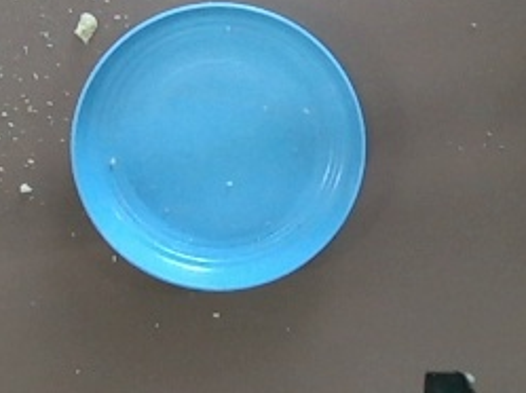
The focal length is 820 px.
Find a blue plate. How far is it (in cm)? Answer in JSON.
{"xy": [218, 134], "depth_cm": 56.7}
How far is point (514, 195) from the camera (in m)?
0.58
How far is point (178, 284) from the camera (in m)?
0.56
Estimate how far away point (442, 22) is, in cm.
56.6
